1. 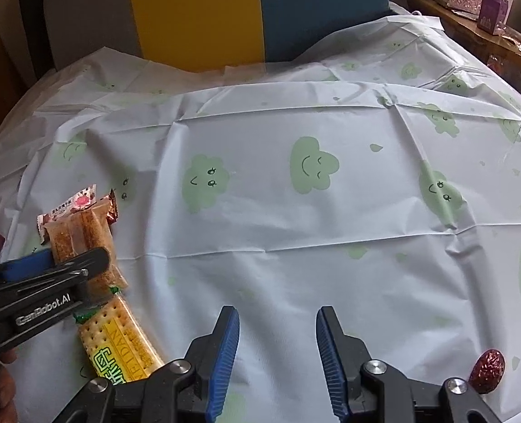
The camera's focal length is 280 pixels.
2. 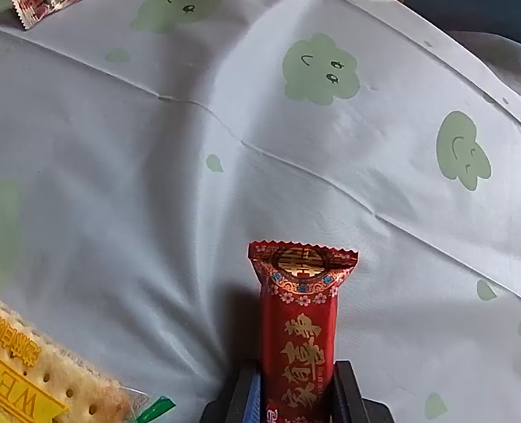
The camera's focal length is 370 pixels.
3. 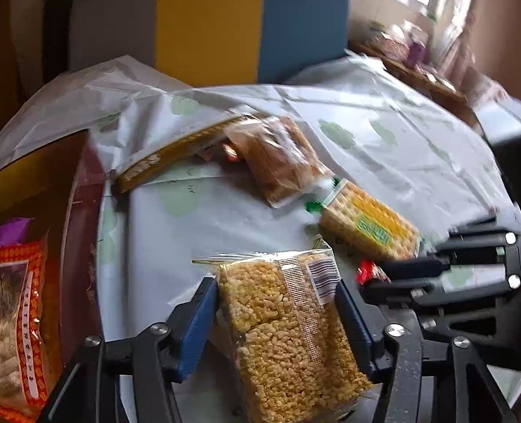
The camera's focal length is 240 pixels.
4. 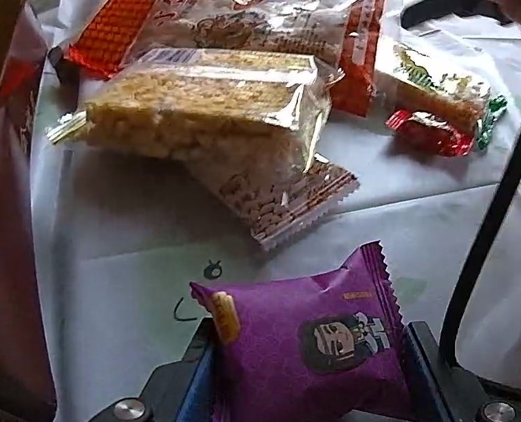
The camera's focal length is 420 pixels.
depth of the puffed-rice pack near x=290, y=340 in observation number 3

10.1 cm.

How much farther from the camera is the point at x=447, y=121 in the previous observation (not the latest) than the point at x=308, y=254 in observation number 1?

25.5 cm.

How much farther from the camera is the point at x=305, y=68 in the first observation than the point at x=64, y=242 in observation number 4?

44.2 cm.

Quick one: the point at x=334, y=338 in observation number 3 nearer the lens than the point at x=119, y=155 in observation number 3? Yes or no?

Yes.

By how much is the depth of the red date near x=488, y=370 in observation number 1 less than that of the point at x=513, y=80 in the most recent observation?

14.8 cm.

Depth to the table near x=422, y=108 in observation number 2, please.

29.2 cm.

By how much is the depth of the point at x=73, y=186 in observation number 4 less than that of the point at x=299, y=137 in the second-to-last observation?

4.2 cm.

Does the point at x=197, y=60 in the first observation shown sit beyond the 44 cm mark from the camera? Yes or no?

Yes.

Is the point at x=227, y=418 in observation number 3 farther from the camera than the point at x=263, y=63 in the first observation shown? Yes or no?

No.

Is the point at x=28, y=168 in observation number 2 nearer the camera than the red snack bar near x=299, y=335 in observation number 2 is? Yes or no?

No.

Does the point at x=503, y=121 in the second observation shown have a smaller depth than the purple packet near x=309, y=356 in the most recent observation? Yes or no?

No.

